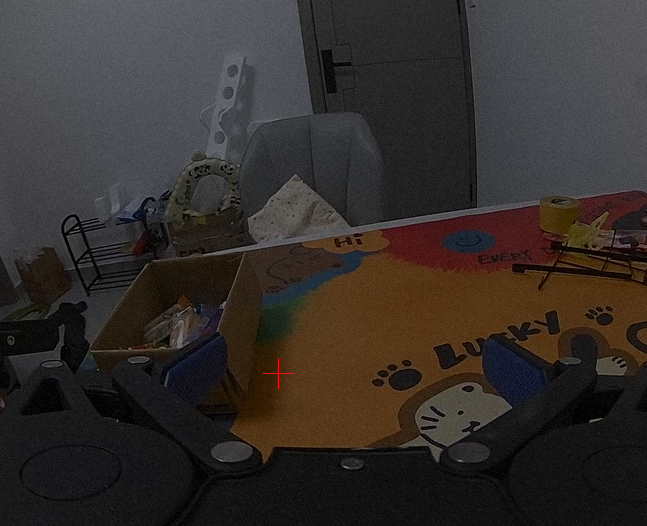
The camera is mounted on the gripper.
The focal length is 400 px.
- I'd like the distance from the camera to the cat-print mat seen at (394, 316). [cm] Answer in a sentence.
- Seen from the camera, the cat-print mat seen at (394, 316) lies at a depth of 53.3 cm.
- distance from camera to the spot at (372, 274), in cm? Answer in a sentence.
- Seen from the camera, the spot at (372, 274) lies at a depth of 64.0 cm.
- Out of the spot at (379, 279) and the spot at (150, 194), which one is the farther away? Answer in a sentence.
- Looking at the spot at (379, 279) and the spot at (150, 194), the one further back is the spot at (150, 194).
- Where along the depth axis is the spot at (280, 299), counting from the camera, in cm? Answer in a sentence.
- The estimated depth of the spot at (280, 299) from the camera is 61.3 cm.
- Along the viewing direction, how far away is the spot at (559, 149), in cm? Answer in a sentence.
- By my estimate, the spot at (559, 149) is 121.6 cm from the camera.
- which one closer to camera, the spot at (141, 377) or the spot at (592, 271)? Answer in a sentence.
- Of the two, the spot at (141, 377) and the spot at (592, 271), the one nearest the camera is the spot at (141, 377).
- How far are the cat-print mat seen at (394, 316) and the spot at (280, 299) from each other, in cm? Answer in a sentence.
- distance from the cat-print mat seen at (394, 316) to the spot at (280, 299) is roughly 17.9 cm
